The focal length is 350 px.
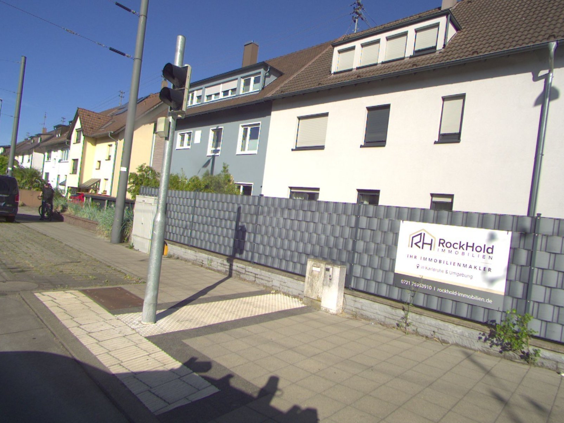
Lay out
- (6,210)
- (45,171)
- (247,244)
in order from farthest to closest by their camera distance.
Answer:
(45,171), (6,210), (247,244)

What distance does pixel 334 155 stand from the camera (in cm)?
1345

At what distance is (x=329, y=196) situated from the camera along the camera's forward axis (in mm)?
13406

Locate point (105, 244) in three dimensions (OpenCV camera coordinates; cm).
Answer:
(-558, 100, 1108)

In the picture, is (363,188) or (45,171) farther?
(45,171)

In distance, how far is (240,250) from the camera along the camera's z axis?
7.86 meters

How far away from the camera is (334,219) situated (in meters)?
6.30

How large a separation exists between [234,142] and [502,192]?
12.4 metres

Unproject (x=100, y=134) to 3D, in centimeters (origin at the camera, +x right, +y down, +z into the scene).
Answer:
(-1478, -600, 2889)

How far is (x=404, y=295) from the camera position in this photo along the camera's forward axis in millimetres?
5256

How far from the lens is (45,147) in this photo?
146ft

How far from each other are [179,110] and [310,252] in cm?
346

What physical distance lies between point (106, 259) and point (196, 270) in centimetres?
230

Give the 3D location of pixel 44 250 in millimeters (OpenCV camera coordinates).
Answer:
(-6170, 989, 9156)

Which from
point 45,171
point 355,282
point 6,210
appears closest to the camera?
point 355,282

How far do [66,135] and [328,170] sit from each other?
39.2 meters

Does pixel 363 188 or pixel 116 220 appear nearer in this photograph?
pixel 116 220

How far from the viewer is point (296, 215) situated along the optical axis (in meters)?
6.96

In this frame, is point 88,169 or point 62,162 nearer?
point 88,169

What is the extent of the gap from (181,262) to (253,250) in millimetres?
2653

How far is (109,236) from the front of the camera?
1215 cm

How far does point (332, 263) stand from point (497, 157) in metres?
6.58

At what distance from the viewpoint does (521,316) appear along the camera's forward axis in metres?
4.20
